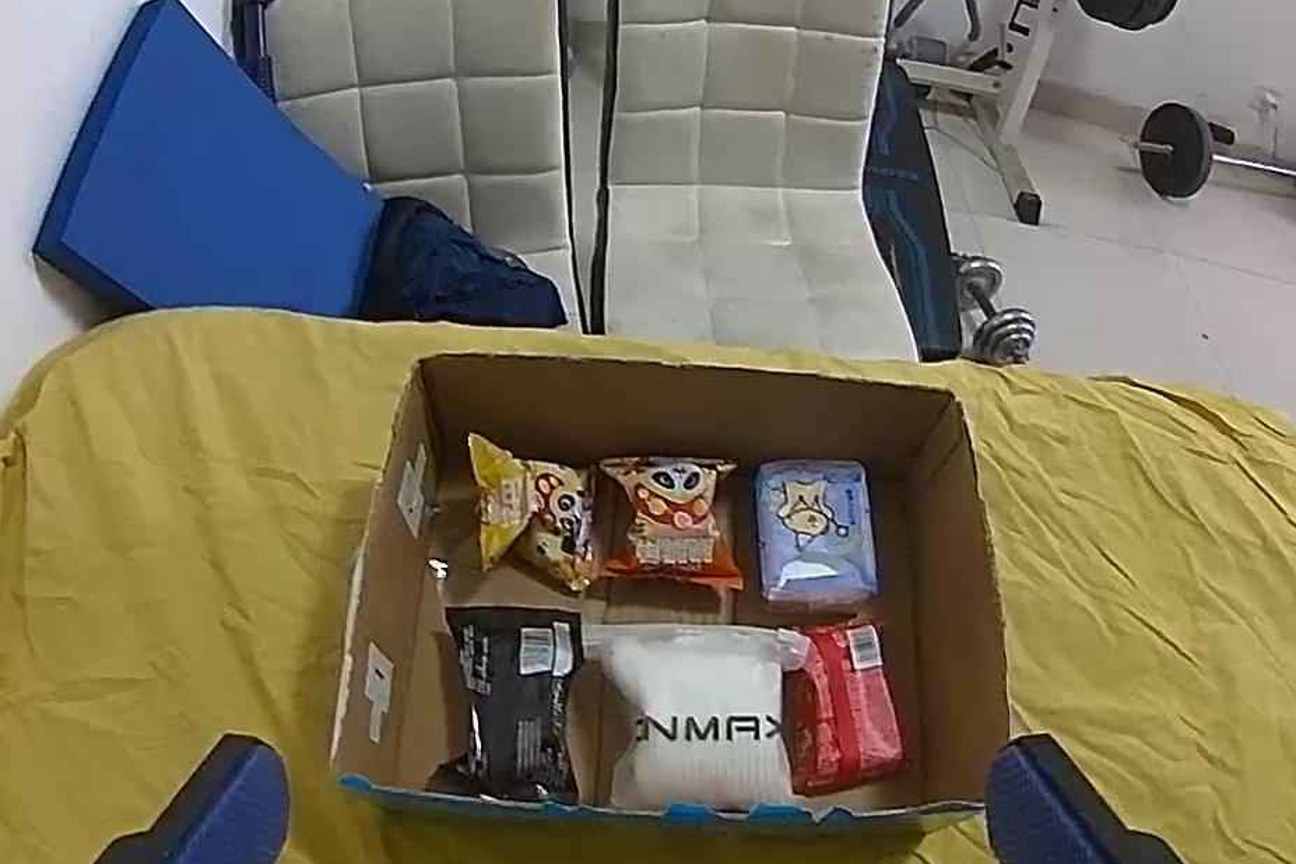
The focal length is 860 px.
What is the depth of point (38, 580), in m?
0.489
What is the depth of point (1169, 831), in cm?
46.1
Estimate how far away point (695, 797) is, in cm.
43.1
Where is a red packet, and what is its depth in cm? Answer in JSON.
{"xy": [845, 709], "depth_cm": 46.8}
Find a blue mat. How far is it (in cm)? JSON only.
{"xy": [181, 171], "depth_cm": 68.3}
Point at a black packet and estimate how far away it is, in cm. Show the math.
Pixel: (509, 702)
Edges: (504, 800), (522, 608)
Size in the image = sqrt((522 - 504)**2 + (800 - 608)**2) = 193 px
Actual size ~ 11.3 cm
Distance = focal length * actual size / size in the image = 860 * 11.3 / 193 = 50.4 cm
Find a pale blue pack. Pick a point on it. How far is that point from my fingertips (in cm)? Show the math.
Where the fingertips would meet: at (628, 711), depth ~ 13.1 cm
Pale blue pack: at (817, 527), depth ~ 52.4 cm
Ahead = object depth - fingertip depth = 52.4 - 13.1 = 39.3 cm
Right of the fingertips ~ 11.6 cm
Down from the fingertips ~ -1.0 cm
Distance = sqrt(ahead**2 + right**2 + down**2) = sqrt(39.3**2 + 11.6**2 + (-1.0)**2) = 41.0 cm
